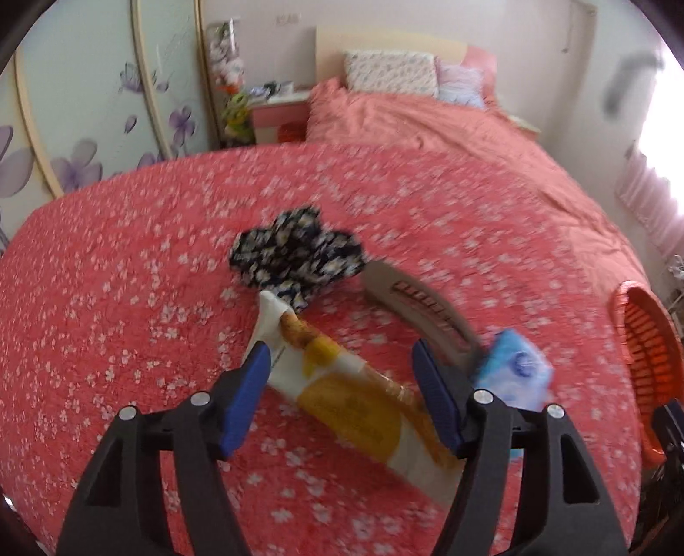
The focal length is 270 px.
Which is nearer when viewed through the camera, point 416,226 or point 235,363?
point 235,363

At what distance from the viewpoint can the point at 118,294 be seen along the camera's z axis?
0.185 meters

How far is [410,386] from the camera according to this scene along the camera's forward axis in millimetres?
151

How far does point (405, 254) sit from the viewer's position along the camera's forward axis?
0.221 metres

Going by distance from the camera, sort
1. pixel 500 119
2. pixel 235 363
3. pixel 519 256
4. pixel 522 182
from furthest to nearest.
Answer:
pixel 500 119
pixel 522 182
pixel 519 256
pixel 235 363

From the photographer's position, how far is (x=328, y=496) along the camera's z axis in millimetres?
109

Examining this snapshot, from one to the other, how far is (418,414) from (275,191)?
257mm

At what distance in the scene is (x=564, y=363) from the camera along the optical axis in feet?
0.506

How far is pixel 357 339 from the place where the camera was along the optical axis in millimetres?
171

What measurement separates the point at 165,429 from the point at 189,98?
2.095 metres

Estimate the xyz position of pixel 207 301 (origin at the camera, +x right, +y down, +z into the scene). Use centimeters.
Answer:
(-10.3, 1.8, 18.6)

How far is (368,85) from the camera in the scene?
4.834 feet

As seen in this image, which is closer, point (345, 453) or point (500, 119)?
point (345, 453)

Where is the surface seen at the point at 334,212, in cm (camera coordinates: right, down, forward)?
(-0.8, -6.4, 25.4)

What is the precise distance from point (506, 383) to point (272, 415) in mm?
139

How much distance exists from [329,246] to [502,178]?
316 millimetres

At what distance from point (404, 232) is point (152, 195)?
33.0 cm

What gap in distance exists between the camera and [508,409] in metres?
0.064

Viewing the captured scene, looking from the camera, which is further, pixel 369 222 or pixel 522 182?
pixel 522 182

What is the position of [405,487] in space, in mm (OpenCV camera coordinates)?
(36, 117, 112)

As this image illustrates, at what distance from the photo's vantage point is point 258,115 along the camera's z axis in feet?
5.099

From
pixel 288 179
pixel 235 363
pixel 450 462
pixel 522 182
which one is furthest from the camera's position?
pixel 522 182

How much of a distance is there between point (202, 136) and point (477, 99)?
7.068 feet
